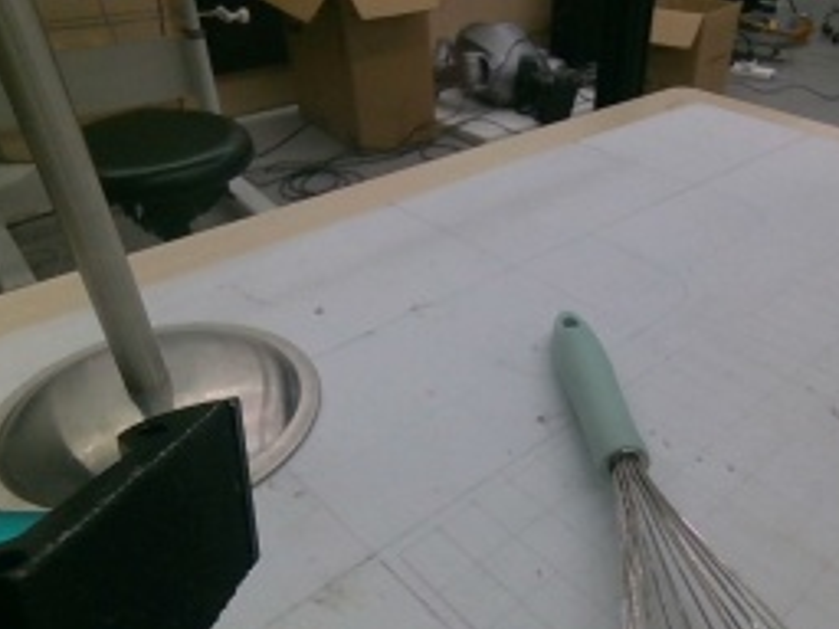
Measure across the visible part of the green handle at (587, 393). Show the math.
True size ~ 2.4 cm
Edges: (568, 402), (616, 382)
Size in the image = sqrt((616 - 568)**2 + (402 - 382)**2) = 52 px
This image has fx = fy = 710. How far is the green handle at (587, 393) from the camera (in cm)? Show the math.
Depth = focal length * true size / size in the image = 710 * 2.4 / 52 = 32.8 cm
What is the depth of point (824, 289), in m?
0.445
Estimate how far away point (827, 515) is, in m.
0.297
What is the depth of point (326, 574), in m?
0.266
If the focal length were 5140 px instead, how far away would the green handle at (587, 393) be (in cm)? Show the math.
Depth = focal length * true size / size in the image = 5140 * 2.4 / 52 = 237.2 cm
